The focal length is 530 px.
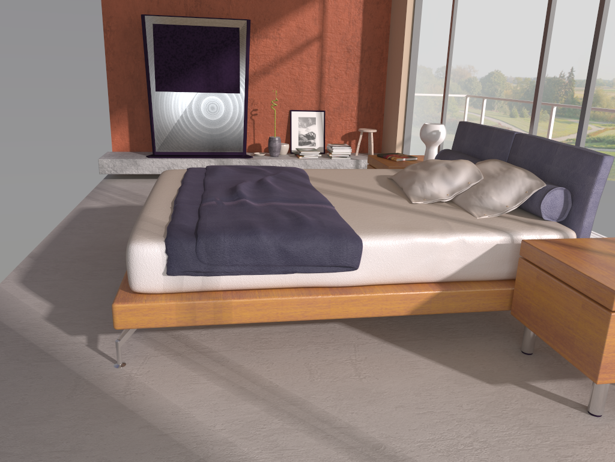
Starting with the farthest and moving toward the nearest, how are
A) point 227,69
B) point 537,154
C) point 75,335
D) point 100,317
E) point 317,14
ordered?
point 317,14 → point 227,69 → point 537,154 → point 100,317 → point 75,335

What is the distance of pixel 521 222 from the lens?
2.80 metres

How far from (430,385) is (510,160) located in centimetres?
178

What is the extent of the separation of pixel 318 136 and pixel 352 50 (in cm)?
115

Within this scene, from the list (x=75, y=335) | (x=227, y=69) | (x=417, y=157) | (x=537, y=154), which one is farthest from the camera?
(x=227, y=69)

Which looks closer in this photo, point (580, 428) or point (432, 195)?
point (580, 428)

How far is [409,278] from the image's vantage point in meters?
2.59

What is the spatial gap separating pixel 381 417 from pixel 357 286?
668 mm

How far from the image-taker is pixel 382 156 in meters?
4.85

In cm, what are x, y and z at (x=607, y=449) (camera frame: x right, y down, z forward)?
(110, 80, 196)

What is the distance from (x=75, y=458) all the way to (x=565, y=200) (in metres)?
2.57

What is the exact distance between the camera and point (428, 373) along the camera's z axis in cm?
242

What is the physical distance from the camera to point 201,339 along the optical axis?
266 cm

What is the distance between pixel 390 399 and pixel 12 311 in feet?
6.84

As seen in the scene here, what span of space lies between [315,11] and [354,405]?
558 centimetres

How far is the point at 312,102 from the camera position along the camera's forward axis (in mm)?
6889

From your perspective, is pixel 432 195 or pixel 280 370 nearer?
pixel 280 370

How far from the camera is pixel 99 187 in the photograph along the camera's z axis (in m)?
5.89

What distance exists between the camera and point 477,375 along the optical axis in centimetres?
242

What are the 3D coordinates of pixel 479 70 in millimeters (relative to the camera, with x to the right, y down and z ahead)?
(7052, -6560, 21829)

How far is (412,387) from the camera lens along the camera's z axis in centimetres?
231

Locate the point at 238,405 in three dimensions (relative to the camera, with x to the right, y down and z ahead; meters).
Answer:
(-0.28, 0.70, 2.14)

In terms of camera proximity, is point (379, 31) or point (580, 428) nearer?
point (580, 428)
